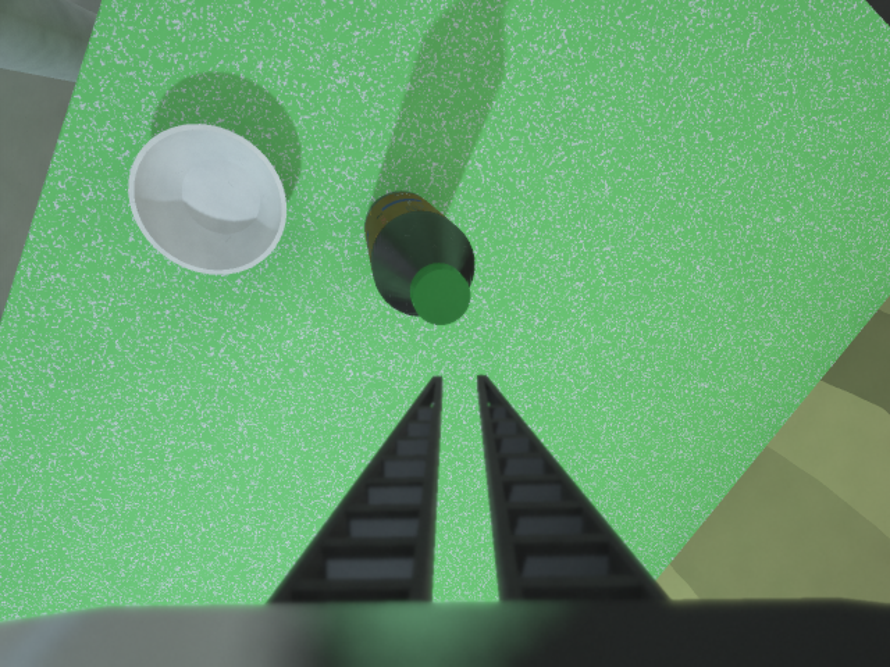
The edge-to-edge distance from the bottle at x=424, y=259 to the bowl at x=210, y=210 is 2.4 inches.
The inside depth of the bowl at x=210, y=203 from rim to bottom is 1.5 inches.
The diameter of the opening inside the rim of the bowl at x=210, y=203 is 4.0 inches.
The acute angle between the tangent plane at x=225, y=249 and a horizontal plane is 54°.
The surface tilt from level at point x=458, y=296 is 0°.
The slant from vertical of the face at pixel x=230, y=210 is 90°.
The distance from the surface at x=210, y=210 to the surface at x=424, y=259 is 9.0 inches.
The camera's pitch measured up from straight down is 24°.
